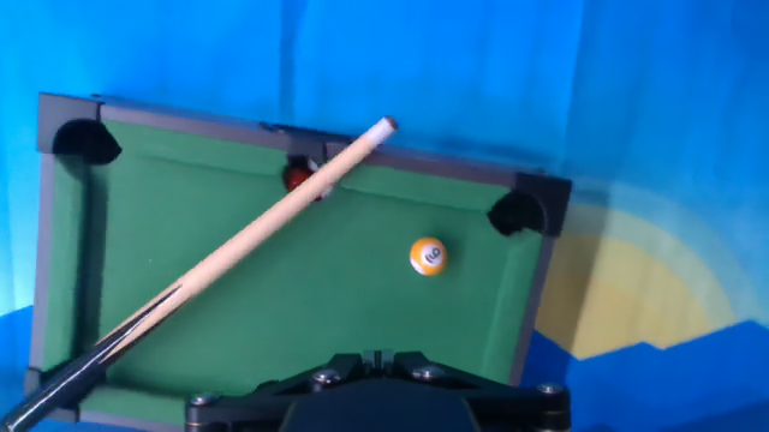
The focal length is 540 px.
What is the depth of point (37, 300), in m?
0.376
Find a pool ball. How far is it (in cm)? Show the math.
Position in the image: (428, 251)
Edge pixels: (428, 238), (428, 275)
Apparent size = 275 - 238 = 37 px
Actual size ≈ 2.5 cm
Depth = focal length × actual size / apparent size = 540 × 2.5 / 37 = 36.5 cm
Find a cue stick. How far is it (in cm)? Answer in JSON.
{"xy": [67, 385], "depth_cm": 36.5}
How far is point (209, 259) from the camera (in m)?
0.359
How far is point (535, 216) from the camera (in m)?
0.368
